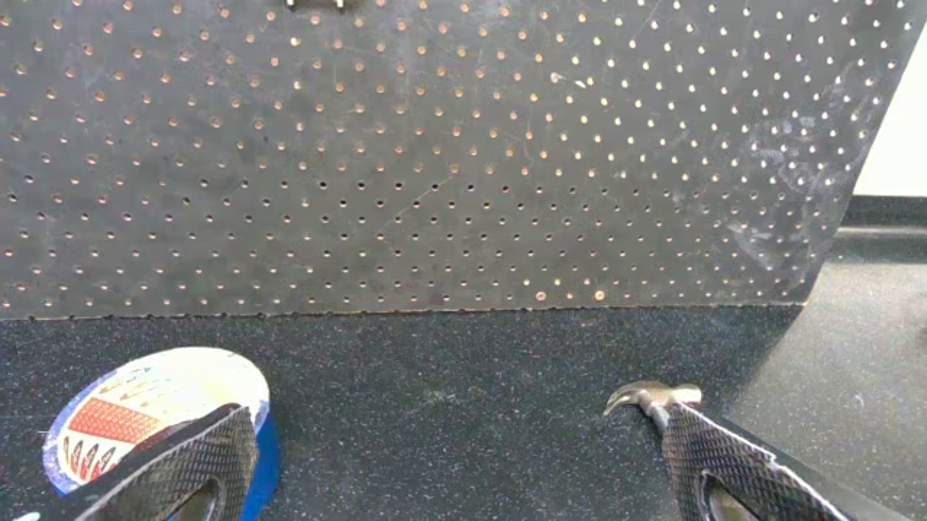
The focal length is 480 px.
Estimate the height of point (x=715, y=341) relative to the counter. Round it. 0 cm
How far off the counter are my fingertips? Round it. 15 cm
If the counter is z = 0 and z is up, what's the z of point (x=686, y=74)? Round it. 19 cm
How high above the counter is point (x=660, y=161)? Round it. 13 cm
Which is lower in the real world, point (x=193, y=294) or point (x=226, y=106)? Point (x=193, y=294)
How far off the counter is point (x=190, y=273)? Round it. 4 cm
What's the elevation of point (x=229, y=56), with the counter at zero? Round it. 18 cm
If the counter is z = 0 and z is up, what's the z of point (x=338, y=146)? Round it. 13 cm
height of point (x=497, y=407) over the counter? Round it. 0 cm
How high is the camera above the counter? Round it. 23 cm
